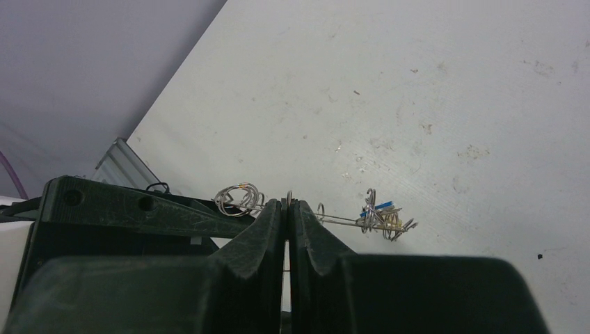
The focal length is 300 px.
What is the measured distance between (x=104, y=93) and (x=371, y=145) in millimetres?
536

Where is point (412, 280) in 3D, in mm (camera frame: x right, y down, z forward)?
(13, 12, 32)

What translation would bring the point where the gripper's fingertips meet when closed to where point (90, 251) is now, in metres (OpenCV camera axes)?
(-0.099, 0.025, 0.002)

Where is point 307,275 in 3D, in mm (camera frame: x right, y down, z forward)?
(4, 26, 71)

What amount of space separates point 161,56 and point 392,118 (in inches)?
19.96

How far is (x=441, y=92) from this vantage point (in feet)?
1.440

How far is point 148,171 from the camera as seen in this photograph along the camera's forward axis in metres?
0.625

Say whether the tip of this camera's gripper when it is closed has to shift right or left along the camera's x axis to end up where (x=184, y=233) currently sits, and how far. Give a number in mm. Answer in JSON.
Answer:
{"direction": "left", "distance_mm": 55}

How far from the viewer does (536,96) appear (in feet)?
1.280

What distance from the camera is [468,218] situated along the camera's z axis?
0.386m

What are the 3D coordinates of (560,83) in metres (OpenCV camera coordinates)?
(0.344, -0.107, 0.384)

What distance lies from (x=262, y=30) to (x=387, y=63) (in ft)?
0.876

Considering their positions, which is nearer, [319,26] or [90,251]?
[90,251]

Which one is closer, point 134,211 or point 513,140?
point 134,211

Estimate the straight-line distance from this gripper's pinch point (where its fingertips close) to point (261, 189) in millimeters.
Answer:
369

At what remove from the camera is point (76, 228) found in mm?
147

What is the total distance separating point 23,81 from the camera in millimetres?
497

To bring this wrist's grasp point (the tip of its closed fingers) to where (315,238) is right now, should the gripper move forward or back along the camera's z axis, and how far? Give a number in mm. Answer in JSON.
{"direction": "back", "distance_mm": 58}

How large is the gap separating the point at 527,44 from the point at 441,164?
203 mm

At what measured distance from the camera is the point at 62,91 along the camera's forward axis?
0.549 m

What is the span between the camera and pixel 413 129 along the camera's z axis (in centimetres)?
44.1

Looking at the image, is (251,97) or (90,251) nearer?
(90,251)

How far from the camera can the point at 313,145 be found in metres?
0.497

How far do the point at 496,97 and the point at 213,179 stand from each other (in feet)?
1.525

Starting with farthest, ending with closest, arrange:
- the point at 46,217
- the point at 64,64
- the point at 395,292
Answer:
the point at 64,64 → the point at 46,217 → the point at 395,292

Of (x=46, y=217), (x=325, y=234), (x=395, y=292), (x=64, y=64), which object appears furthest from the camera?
(x=64, y=64)

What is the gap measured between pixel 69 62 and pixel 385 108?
21.78 inches
